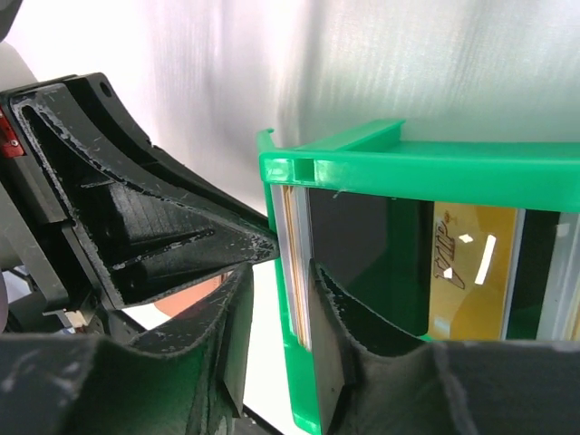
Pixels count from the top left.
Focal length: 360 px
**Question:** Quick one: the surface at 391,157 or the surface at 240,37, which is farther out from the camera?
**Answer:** surface at 240,37

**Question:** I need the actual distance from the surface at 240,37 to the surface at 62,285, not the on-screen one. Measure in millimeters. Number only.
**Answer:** 152

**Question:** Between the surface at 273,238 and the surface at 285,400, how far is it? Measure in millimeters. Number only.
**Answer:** 177

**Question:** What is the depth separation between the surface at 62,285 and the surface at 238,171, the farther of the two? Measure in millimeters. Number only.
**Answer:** 79

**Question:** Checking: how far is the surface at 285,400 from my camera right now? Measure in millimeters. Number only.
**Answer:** 288

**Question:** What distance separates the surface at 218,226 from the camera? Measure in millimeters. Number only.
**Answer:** 168

